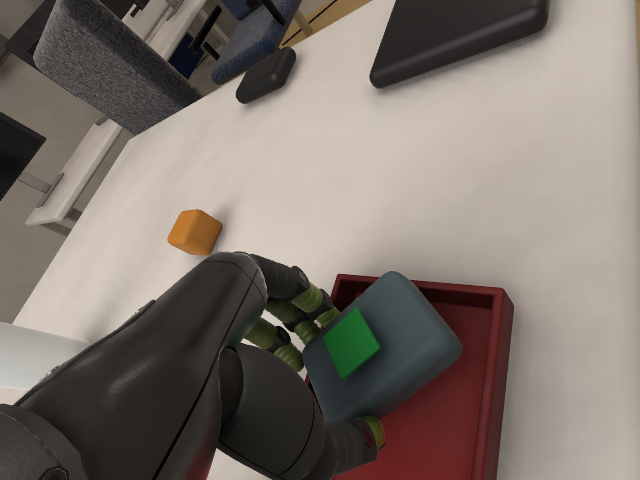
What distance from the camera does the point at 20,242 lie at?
156.16 inches

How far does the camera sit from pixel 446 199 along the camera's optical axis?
0.244 meters

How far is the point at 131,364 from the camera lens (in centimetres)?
7.2

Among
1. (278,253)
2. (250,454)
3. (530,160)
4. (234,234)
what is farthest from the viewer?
(234,234)

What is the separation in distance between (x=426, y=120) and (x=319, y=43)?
324mm

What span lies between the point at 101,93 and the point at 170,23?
1539mm

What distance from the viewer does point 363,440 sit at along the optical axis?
0.136 meters

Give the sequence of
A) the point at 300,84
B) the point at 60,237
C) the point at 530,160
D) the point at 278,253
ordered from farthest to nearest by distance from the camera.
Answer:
1. the point at 60,237
2. the point at 300,84
3. the point at 278,253
4. the point at 530,160

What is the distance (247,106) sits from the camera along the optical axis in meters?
0.590

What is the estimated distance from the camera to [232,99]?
0.661 metres

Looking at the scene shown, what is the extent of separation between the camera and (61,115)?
4.263 meters

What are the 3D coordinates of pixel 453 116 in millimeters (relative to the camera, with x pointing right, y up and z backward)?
(114, 106, -278)

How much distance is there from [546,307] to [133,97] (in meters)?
1.249

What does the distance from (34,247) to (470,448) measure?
5.335 meters

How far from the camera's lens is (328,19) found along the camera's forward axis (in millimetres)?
2531

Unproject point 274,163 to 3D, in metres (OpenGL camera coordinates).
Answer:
(-0.060, 0.101, -0.431)

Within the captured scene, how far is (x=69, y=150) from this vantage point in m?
4.326

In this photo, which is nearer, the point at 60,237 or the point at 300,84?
the point at 300,84

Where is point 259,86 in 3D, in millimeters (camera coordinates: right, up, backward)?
(-99, 252, -534)

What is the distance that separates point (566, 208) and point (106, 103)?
138.5 centimetres

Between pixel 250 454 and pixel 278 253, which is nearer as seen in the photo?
pixel 250 454

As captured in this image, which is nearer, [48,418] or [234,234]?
[48,418]

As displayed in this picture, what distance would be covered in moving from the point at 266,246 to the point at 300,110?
21.6 cm
